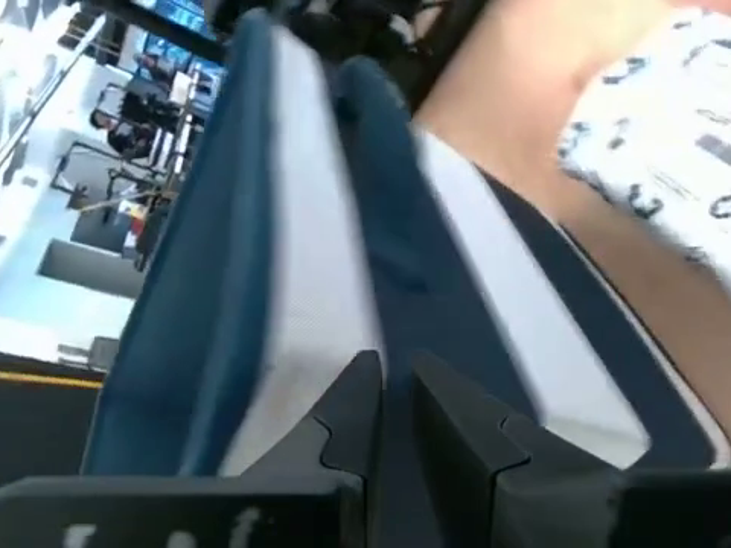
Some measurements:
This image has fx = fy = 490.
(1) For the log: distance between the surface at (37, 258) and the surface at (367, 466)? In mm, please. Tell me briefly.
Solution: approx 4598 millimeters
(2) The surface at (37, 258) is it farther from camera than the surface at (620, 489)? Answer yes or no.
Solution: Yes.
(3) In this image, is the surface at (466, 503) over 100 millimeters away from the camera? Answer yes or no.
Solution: No.
